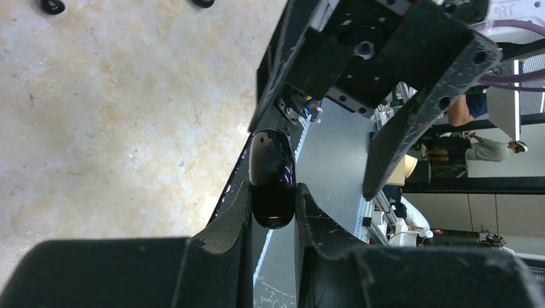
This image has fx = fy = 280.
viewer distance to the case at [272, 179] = 13 centimetres
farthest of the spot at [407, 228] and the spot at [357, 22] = the spot at [407, 228]
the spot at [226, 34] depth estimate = 43 centimetres
